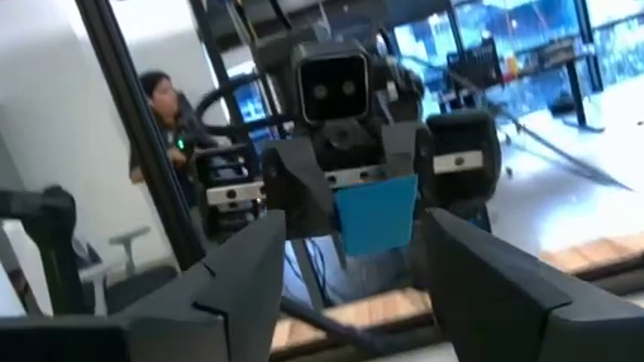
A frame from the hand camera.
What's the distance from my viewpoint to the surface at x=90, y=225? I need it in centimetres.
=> 369.3
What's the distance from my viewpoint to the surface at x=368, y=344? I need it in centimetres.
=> 66.4
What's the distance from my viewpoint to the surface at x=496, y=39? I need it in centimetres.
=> 417.6
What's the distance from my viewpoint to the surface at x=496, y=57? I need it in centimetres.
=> 388.4
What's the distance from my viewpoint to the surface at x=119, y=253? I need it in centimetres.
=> 275.9
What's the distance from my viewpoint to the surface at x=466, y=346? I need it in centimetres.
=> 8.6
